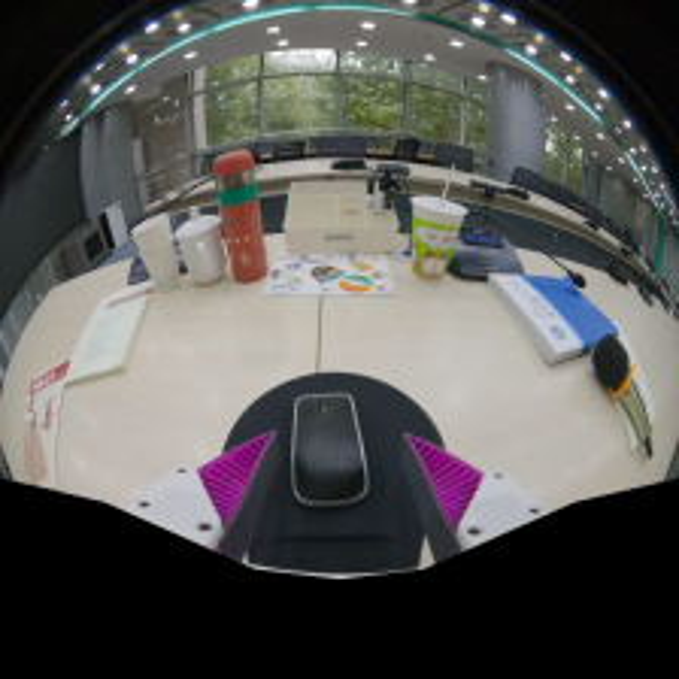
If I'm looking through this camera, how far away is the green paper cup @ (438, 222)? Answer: 34.7 centimeters
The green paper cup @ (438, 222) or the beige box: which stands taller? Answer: the green paper cup
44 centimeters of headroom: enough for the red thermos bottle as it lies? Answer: yes
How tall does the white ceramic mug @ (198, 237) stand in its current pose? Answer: 11.3 centimeters
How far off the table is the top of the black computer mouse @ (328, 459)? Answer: 2.4 centimeters
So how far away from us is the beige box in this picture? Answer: 49.3 centimeters
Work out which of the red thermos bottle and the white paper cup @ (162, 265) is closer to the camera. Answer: the red thermos bottle
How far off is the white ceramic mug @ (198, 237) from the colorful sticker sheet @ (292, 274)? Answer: 17.7 centimeters
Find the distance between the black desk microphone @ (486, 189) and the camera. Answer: 127.7 centimeters
